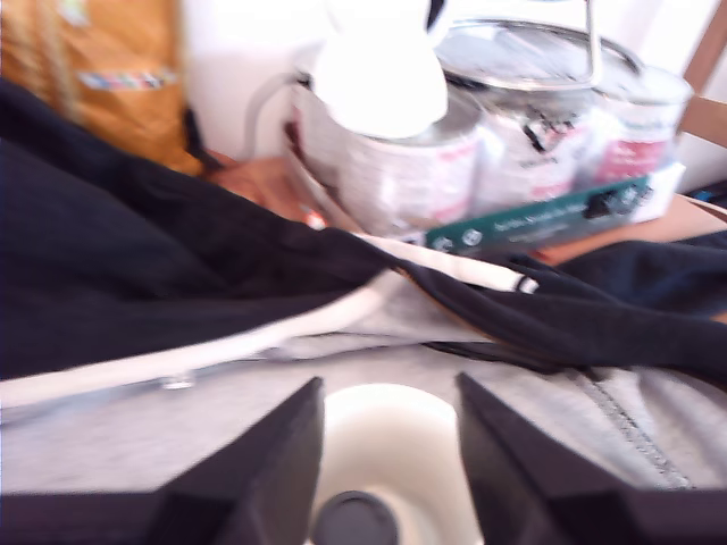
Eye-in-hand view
1. The surface at (290, 424) is less than 20 centimeters from camera, true?
Yes
2. Distance of the surface at (562, 200) from the lens?
Roughly 41.1 centimeters
3. Is the surface at (248, 439) less than 20 centimeters away from where the picture was taken?
Yes
4. In terms of distance from the camera, does the surface at (645, 93) exceed the surface at (323, 323)?
Yes
5. How far back from the lens is the surface at (56, 284)?
Roughly 27.5 centimeters
6. i need the depth for the surface at (508, 296)
Roughly 30.7 centimeters
